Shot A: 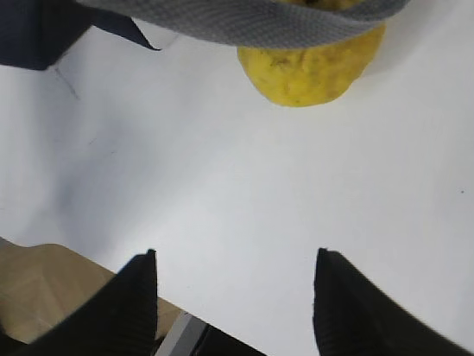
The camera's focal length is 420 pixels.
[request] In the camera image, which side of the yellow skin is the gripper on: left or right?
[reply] left
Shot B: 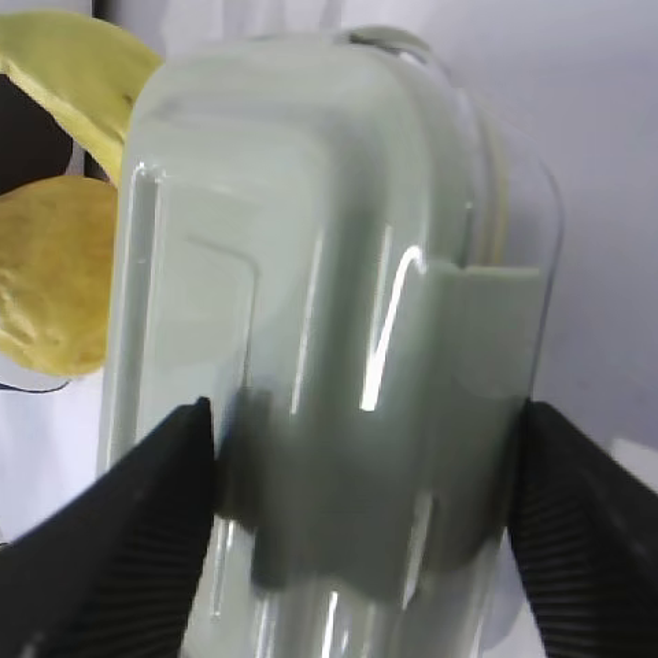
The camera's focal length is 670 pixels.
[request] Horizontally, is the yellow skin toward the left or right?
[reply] left
